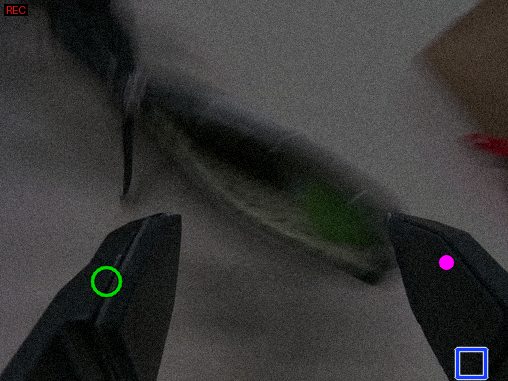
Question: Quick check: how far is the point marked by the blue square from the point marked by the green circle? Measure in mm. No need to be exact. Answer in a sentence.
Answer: The estimated distance from the point marked by the green circle to the point marked by the blue square is 76 mm.

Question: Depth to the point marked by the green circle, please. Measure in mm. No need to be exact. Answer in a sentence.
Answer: Relative to the camera, the point marked by the green circle sits at a depth of 61 mm.

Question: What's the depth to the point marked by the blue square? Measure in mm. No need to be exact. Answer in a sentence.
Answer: Judging by eye, the point marked by the blue square is 64 mm from the camera.

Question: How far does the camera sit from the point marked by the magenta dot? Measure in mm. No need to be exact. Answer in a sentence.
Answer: In this image, the depth of the point marked by the magenta dot is roughly 71 mm.

